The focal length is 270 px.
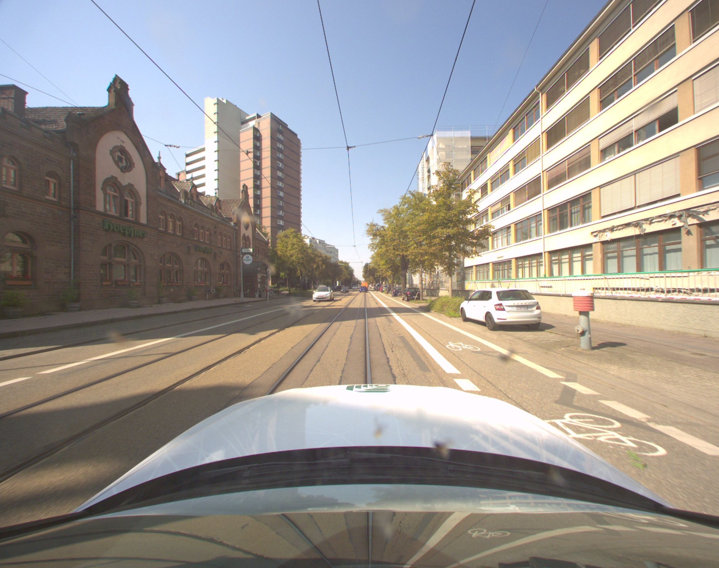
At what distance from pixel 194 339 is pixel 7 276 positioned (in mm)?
10770

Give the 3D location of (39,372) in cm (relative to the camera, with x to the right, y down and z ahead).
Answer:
(-609, 167, 504)

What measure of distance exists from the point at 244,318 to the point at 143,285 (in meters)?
9.54

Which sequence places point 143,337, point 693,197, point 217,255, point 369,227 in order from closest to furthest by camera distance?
point 143,337 → point 693,197 → point 217,255 → point 369,227

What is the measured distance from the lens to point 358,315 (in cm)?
1380

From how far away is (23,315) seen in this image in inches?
451

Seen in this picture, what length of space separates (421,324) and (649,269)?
58.5ft

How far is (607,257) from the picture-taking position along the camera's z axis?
807 inches

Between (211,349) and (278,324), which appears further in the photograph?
(278,324)

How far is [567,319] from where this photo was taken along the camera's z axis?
35.6ft

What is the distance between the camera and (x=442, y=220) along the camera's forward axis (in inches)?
587

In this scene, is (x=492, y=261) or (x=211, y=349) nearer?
(x=211, y=349)

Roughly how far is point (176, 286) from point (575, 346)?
989 inches

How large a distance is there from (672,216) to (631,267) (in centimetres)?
429

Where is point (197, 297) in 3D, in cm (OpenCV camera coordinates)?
(-1487, 129, 2399)

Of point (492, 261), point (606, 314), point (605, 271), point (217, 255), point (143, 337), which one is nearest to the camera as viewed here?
point (143, 337)

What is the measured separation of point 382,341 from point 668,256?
67.3 feet

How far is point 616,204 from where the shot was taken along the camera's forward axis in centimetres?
1930

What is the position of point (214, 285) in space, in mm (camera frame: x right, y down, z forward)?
(-14931, 341, 26814)

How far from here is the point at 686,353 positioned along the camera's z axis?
576 cm

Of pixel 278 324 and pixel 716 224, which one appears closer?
pixel 278 324

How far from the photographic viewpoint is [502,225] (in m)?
34.9

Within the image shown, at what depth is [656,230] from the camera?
1668 cm
